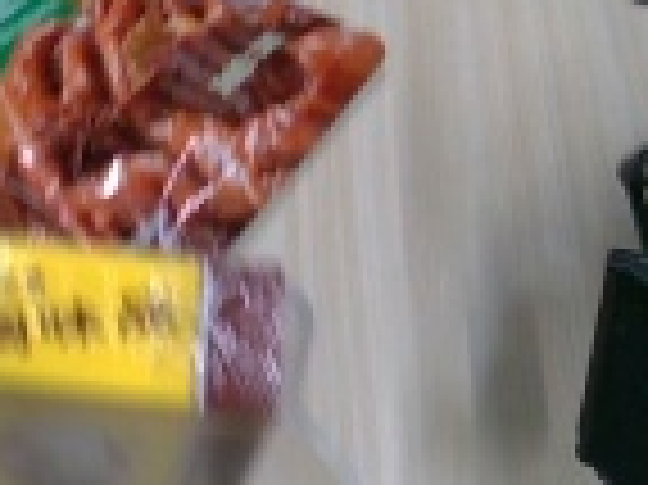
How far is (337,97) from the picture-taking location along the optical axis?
0.34 metres

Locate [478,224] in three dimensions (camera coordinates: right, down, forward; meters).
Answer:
(0.047, -0.006, 0.330)

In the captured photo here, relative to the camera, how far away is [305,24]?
0.36 metres

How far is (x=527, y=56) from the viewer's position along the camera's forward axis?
388 millimetres

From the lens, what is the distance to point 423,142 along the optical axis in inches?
13.64

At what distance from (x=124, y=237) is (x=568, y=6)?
0.719ft

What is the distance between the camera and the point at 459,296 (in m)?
0.31

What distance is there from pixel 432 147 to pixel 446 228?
35 mm

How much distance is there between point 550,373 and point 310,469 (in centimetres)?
8.1

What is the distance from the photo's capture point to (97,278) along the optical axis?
172 millimetres

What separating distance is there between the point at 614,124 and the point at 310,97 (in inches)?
4.41

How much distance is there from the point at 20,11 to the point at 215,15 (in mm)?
70

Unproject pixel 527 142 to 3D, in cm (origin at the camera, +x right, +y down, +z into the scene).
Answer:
(6.8, -3.4, 35.8)

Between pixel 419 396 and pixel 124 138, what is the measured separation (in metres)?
0.12

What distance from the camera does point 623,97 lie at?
385 millimetres

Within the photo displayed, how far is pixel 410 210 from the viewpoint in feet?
1.07

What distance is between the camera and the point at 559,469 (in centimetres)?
28.3

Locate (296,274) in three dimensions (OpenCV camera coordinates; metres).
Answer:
(-0.009, 0.010, 0.301)
